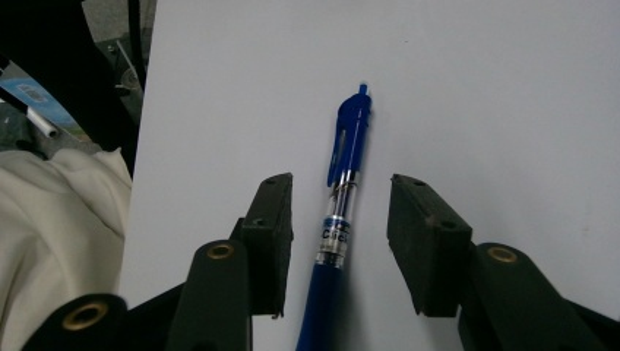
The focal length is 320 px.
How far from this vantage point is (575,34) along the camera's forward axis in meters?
0.173

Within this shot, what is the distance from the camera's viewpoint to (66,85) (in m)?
0.360

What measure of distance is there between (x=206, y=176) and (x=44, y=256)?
0.470 ft

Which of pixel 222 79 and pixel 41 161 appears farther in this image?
pixel 41 161

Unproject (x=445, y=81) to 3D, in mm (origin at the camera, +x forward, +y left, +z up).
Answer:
(170, -73, 50)

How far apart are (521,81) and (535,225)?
7.9 cm

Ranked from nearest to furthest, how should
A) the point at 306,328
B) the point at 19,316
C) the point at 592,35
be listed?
the point at 306,328
the point at 592,35
the point at 19,316

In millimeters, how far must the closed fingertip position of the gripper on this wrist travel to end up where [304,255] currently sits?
40

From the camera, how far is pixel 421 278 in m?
0.076

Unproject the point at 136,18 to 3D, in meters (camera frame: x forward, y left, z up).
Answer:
(0.334, 0.183, 0.166)

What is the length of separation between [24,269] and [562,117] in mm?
323

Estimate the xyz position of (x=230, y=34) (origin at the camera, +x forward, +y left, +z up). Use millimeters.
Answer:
(209, 52, 93)

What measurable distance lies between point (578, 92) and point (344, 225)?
0.136 metres

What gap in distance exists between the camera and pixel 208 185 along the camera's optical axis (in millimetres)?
160

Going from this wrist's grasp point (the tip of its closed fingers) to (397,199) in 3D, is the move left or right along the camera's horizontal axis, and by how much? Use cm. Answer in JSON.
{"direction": "right", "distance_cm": 1.7}

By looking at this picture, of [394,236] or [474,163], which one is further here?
[474,163]

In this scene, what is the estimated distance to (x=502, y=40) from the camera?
17.8 centimetres

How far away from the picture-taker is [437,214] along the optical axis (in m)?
0.074

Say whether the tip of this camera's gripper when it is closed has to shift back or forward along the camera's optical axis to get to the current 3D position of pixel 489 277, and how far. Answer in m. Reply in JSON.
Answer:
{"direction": "back", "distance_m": 0.052}

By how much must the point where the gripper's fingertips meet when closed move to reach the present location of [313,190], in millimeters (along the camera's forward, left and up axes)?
(39, 7, -1)

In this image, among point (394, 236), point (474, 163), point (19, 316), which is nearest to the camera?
point (394, 236)

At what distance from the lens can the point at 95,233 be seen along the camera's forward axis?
0.229 m

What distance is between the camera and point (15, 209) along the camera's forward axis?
224 millimetres

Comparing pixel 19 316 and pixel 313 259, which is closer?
pixel 313 259

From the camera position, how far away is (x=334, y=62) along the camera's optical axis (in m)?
0.186

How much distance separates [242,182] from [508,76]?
14.9cm
